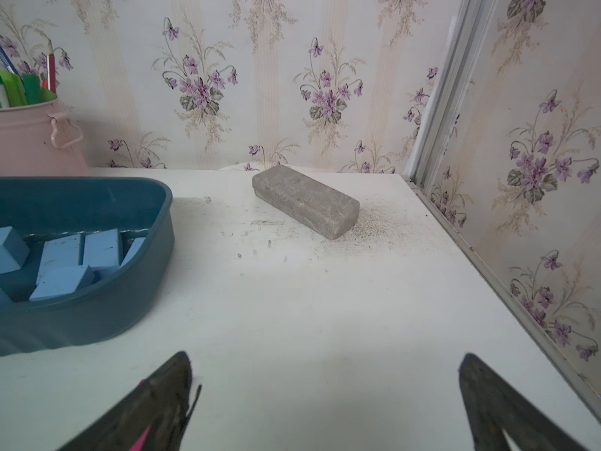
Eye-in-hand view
What's the sideways correction so the jaws line up with the grey brick? I need it in mm.
Should be 30 millimetres left.
